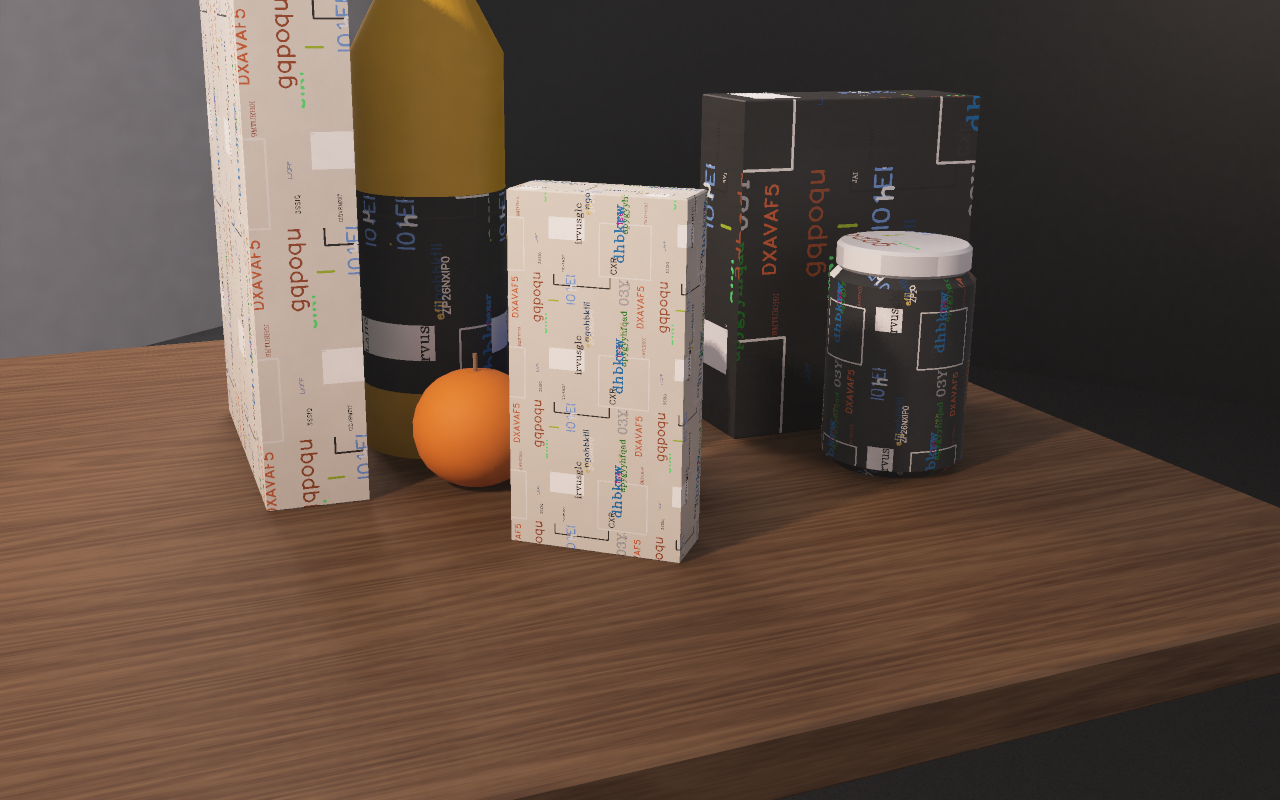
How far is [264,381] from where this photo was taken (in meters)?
0.722

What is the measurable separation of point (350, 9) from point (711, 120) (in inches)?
180.12

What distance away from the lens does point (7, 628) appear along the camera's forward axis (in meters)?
0.605

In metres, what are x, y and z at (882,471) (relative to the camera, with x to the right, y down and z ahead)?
(0.139, 0.041, 0.801)

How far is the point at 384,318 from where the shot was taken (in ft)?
2.660

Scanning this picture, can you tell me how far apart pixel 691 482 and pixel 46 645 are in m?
0.299

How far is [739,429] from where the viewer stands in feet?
2.858

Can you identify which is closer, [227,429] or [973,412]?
[227,429]

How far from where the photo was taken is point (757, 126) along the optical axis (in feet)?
2.693

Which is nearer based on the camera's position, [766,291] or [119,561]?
[119,561]

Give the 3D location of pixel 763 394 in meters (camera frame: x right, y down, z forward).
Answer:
(0.077, -0.003, 0.871)

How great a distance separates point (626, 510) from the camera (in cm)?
68.2

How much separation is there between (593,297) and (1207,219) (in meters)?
3.713

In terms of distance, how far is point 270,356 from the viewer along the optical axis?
28.33 inches

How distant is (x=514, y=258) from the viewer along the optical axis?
665 millimetres

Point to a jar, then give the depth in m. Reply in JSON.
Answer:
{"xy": [898, 353], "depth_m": 0.780}

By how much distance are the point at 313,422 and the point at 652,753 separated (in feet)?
1.014

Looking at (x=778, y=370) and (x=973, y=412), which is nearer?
(x=778, y=370)
